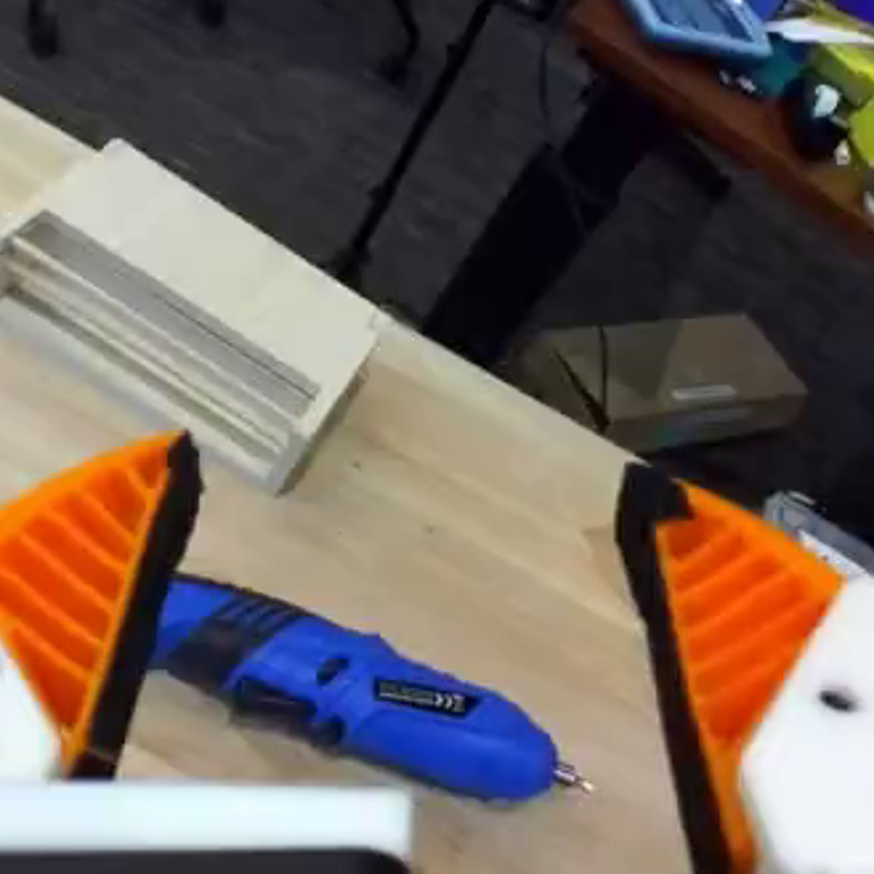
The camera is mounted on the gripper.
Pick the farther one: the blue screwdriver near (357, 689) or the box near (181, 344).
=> the box
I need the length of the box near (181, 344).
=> roughly 18.7 cm
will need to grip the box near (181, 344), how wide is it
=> roughly 11.6 cm
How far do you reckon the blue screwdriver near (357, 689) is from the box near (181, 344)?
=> roughly 19.7 cm
